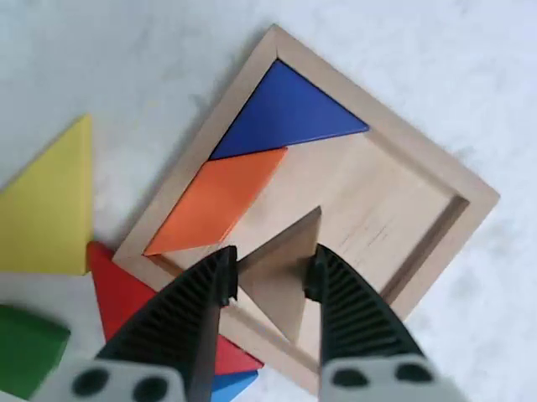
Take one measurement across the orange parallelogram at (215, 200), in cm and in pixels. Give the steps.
Physical size ≈ 2.6 cm
Opposite edges: (191, 182), (239, 218)
Size in pixels = √((239 - 191)² + (218 - 182)²) = 60 px
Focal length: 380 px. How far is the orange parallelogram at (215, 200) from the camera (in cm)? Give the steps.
Distance = focal length × physical size / size in pixels = 380 × 2.6 / 60 = 16.5 cm
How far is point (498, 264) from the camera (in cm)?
17.8
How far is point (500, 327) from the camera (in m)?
0.184
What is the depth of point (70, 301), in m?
0.172
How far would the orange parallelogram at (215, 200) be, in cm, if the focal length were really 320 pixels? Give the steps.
Distance = focal length × physical size / size in pixels = 320 × 2.6 / 60 = 13.9 cm
